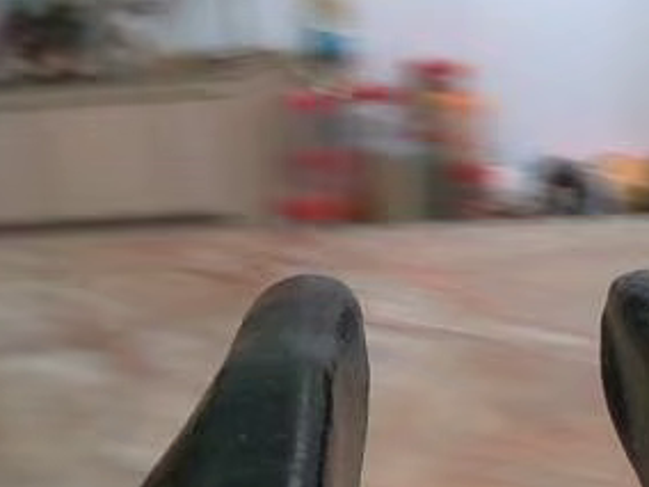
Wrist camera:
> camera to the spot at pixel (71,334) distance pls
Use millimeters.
784 millimeters
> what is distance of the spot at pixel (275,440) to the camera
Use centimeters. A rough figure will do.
7 centimeters
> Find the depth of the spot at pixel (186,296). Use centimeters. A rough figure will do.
82 centimeters
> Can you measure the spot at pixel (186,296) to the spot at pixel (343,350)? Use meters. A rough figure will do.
0.75 meters
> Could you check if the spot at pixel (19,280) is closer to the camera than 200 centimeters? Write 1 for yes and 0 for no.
1
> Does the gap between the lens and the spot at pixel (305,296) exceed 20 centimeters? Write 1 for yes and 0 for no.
0
